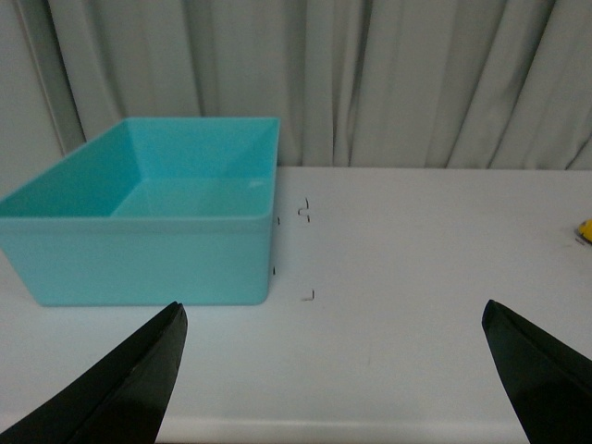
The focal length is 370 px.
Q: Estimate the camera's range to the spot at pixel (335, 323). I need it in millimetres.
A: 367 millimetres
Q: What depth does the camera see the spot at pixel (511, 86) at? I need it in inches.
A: 22.6 inches
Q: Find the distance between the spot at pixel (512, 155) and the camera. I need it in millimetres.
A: 622 millimetres
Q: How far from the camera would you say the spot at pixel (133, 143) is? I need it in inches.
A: 23.5 inches
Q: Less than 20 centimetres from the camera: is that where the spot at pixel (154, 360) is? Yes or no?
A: yes
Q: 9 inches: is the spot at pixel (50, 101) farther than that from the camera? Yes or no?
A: yes
